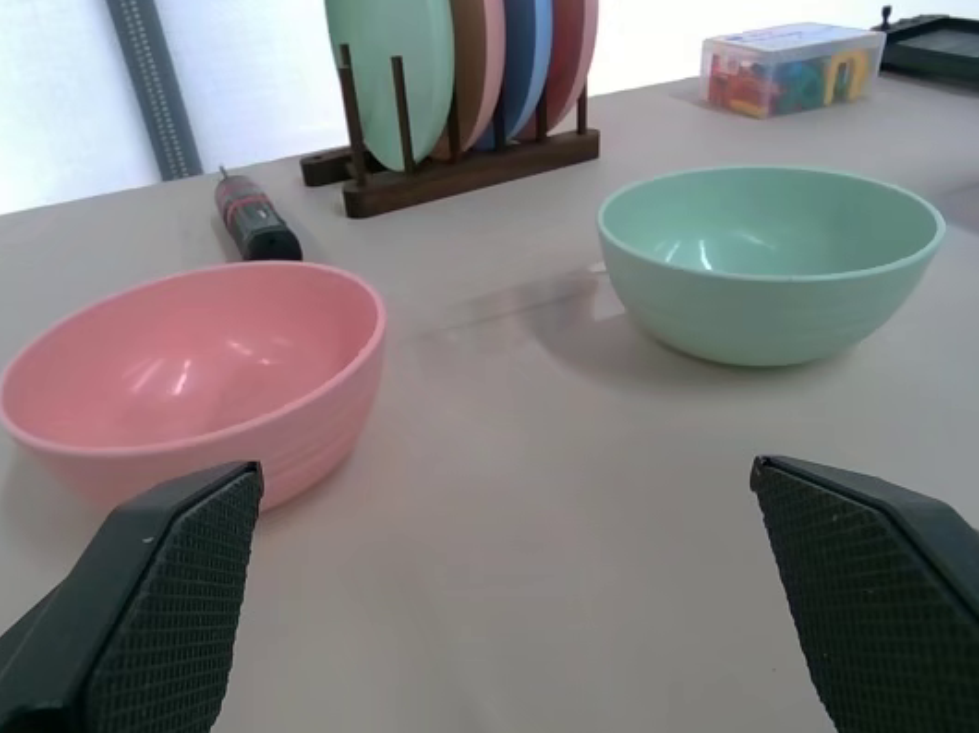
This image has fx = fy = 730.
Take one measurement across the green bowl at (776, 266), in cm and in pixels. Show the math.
Physical size ~ 11.8 cm
Opposite edges: (606, 266), (928, 266)
Size in the image = 928 - 606 = 322 px
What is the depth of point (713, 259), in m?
0.367
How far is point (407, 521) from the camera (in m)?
0.257
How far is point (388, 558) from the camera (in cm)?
24.3
